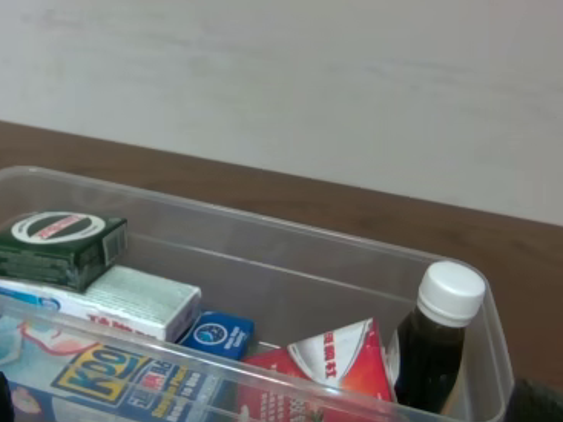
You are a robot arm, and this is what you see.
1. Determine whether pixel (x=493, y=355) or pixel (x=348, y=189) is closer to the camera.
pixel (x=493, y=355)
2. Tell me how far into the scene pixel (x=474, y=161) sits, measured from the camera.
58.6 cm
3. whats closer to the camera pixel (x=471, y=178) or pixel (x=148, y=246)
pixel (x=148, y=246)
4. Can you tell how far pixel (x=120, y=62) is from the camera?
60.5 cm
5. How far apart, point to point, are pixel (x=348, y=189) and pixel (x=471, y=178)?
14.2 cm
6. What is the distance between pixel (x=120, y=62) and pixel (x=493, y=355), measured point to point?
53.8 cm
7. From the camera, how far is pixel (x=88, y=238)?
29.8 cm
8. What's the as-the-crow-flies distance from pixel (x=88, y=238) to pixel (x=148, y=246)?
4.4 cm
